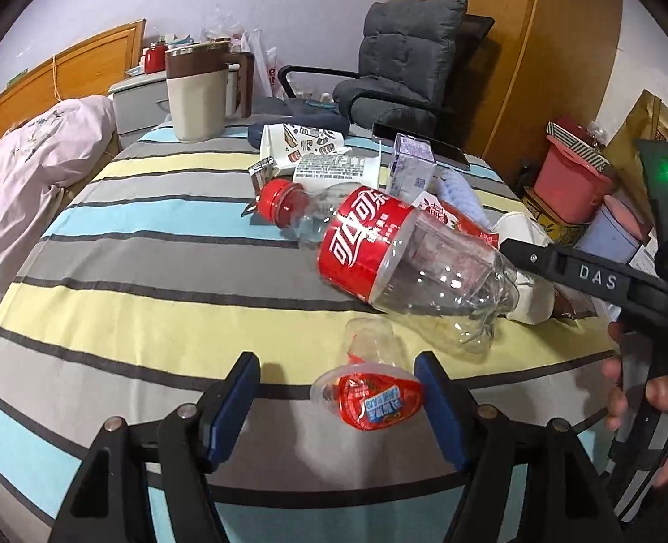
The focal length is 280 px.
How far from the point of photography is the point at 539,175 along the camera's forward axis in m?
0.650

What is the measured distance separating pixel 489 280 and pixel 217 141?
33.2cm

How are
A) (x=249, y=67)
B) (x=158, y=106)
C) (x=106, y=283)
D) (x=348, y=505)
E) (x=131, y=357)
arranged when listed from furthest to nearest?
(x=158, y=106)
(x=249, y=67)
(x=106, y=283)
(x=131, y=357)
(x=348, y=505)

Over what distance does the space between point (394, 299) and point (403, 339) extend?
0.097 feet

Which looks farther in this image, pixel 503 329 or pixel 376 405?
pixel 503 329

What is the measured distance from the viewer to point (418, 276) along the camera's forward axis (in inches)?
4.95

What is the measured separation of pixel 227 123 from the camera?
13.63 inches

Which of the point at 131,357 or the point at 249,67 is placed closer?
the point at 131,357

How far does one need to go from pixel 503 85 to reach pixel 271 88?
2.584ft

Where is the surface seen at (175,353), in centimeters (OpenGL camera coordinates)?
(-8.0, -4.1, -11.9)

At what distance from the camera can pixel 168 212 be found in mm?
193

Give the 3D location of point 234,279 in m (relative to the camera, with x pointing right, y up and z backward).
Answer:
(-0.059, -0.005, -0.158)

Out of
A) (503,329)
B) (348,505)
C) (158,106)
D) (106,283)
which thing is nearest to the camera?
(348,505)

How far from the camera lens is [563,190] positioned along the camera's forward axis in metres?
0.575

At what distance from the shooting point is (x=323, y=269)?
0.472ft

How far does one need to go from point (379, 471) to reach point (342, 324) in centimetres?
8.0

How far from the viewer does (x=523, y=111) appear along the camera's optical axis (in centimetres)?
51.4

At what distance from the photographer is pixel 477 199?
0.233 metres

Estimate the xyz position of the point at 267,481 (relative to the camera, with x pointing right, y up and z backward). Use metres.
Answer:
(-0.028, -0.085, -0.086)

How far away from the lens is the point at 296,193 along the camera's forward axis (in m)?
0.164

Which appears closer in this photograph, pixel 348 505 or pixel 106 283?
pixel 348 505

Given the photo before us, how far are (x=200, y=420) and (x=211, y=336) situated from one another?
0.223 feet

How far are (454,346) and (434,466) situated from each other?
0.068 meters
